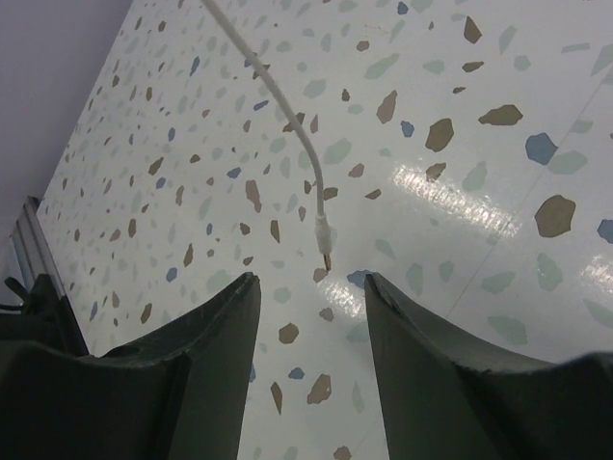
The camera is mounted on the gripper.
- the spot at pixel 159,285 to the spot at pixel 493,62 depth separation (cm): 14
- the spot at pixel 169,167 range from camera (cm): 37
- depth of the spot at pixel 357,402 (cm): 20
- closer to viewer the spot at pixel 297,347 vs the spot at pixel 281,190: spot at pixel 297,347
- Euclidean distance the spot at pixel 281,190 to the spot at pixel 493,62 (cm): 15
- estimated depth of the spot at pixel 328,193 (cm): 24
